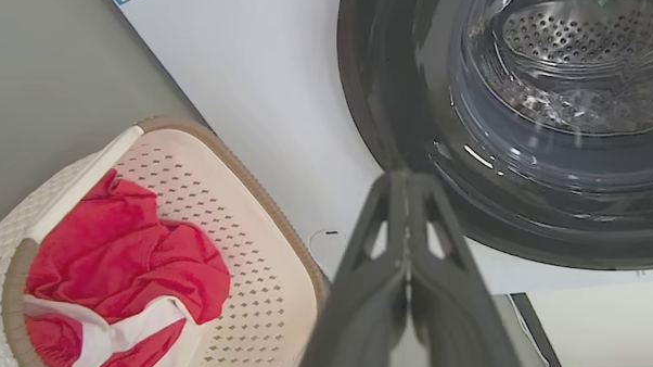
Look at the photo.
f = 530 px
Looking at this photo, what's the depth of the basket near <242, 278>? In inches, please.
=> Around 24.5 in.
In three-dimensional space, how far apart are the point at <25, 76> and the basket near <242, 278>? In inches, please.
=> I get 11.5 in.
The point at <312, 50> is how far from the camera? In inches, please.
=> Roughly 20.5 in from the viewpoint.
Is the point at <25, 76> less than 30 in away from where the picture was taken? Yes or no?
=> yes
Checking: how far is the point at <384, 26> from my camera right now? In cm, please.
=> 44.8 cm from the camera.
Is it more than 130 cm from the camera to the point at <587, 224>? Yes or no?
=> no
